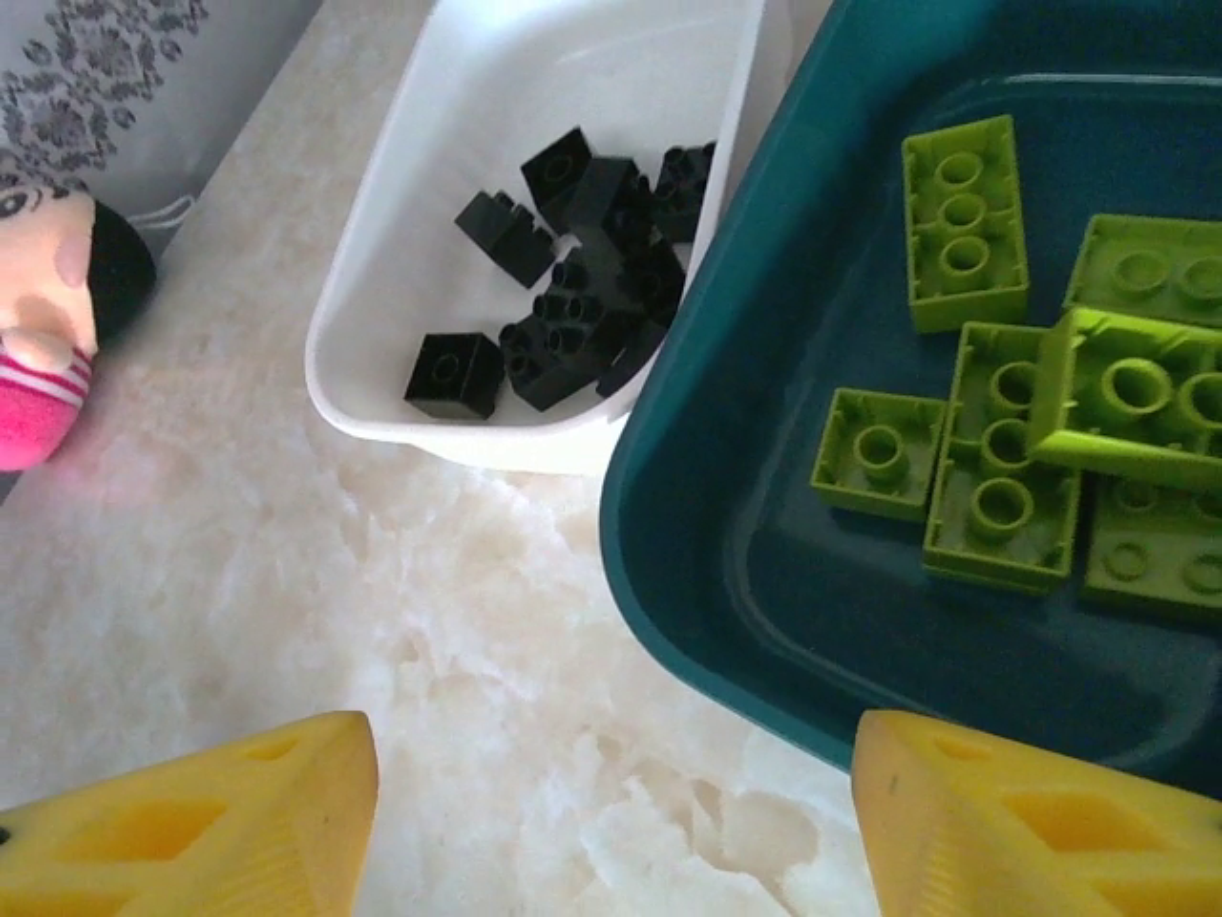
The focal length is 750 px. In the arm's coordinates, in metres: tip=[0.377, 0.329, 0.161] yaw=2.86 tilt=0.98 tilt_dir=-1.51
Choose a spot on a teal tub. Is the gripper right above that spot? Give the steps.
Teal tub: pixel (707, 574)
Spot straight below the gripper: (848, 789)
Error right in the picture ≈ -0.032 m
Error up in the picture ≈ 0.063 m
Picture right, in the arm's axes = (cos(yaw), sin(yaw)) = (cos(2.86), sin(2.86)) = (-0.961, 0.278)
Picture up, in the arm's axes = (-sin(yaw), cos(yaw)) = (-0.278, -0.961)
Move = error right · picture right + error up · picture up = -0.032 · (-0.961, 0.278) + 0.063 · (-0.278, -0.961) = (0.013, -0.069) m
New position = tip + move = (0.377, 0.329) + (0.013, -0.069) = (0.390, 0.260) m
Length of the move = √(0.013² + (-0.069)²) = 0.070 m
Lined up (within 0.02 m)? 0.070 ≥ 0.02, so no
